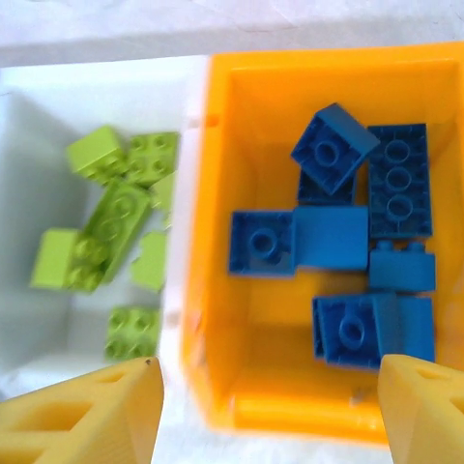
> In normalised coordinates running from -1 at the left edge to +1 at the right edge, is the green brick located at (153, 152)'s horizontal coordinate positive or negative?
Negative
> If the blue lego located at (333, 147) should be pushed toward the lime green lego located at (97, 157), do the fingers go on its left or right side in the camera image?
Right
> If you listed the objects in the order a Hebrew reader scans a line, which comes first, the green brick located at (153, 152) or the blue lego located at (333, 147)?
The blue lego
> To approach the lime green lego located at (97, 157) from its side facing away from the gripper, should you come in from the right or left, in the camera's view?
Left
